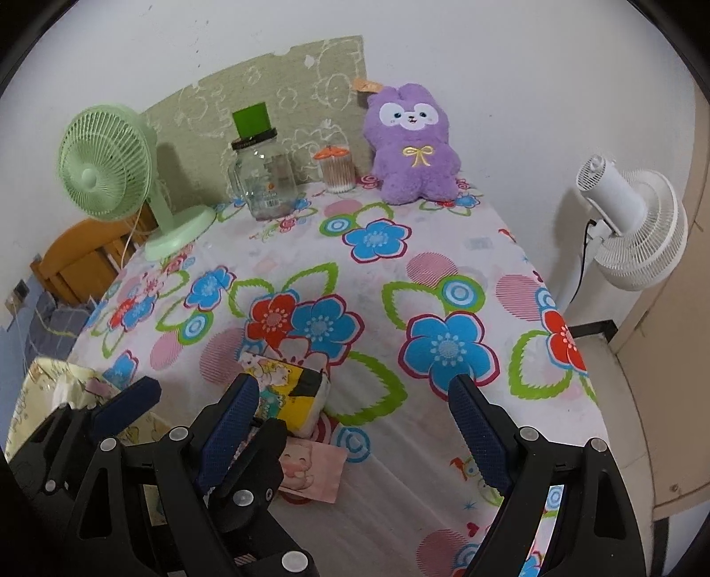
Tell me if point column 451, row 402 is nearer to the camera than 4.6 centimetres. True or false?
false
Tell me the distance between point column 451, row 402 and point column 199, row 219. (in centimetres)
Roughly 51.0 centimetres.
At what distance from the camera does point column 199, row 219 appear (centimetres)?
Roughly 44.0 centimetres.
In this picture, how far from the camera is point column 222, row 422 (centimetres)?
Around 7.8 centimetres.
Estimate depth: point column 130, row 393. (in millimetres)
The depth is 107 millimetres.
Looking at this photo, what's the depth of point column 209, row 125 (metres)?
The depth is 0.399 metres.
